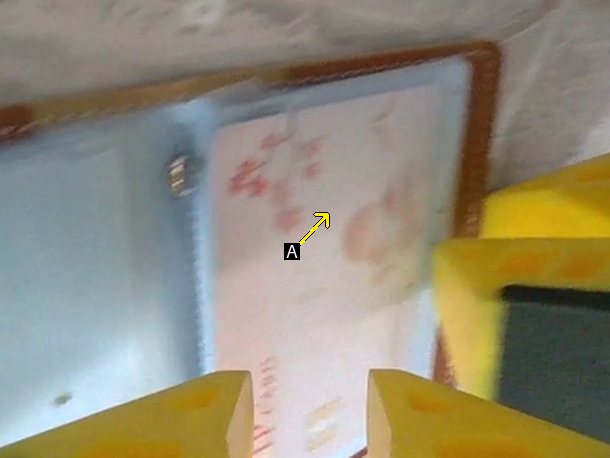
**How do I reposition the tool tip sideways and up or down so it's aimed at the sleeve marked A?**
right by 0.3 cm, up by 1.0 cm

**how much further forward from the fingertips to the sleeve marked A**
3.9 cm

